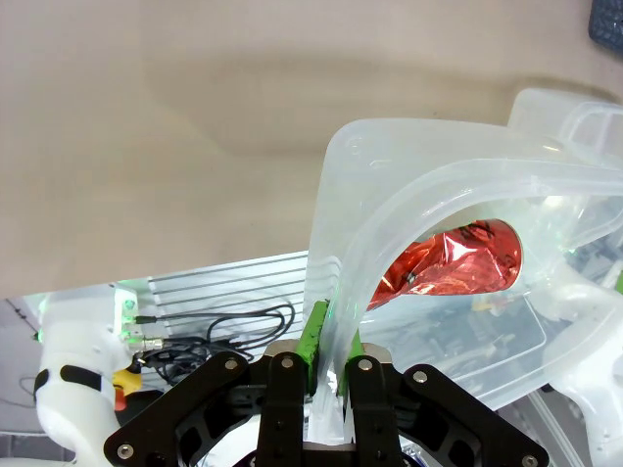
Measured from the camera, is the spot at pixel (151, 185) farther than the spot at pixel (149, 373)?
No.
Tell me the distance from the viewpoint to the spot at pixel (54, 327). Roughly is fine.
About 393 mm.
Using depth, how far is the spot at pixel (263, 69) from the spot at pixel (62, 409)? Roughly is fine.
About 424 mm.
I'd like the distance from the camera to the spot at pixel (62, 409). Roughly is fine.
About 306 mm.
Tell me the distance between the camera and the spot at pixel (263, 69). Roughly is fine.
About 257 mm.
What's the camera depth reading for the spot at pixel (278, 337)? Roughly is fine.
About 718 mm.
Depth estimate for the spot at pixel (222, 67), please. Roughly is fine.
About 246 mm.
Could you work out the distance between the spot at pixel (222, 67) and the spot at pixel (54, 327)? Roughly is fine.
About 417 mm.
